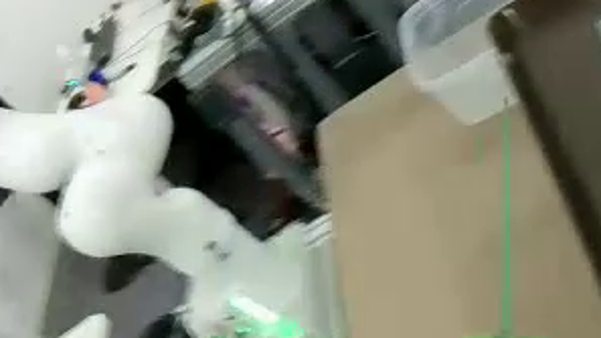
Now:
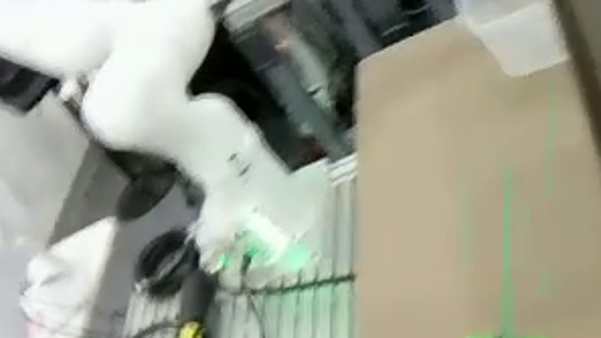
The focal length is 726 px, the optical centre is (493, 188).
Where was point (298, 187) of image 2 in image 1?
[278, 259]
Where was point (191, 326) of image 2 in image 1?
out of view
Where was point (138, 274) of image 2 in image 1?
out of view
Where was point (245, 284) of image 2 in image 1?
out of view
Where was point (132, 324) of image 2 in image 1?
out of view
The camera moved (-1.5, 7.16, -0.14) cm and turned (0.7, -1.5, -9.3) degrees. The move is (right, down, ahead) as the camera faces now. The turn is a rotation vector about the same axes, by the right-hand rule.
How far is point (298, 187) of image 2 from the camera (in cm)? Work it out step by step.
In image 1: (278, 259)
Lens distortion: too large to triangulate
Depth by eye ≈ 109.9 cm
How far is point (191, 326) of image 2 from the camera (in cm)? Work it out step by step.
In image 1: out of view, so can't triangulate
Depth by eye ≈ 97.0 cm
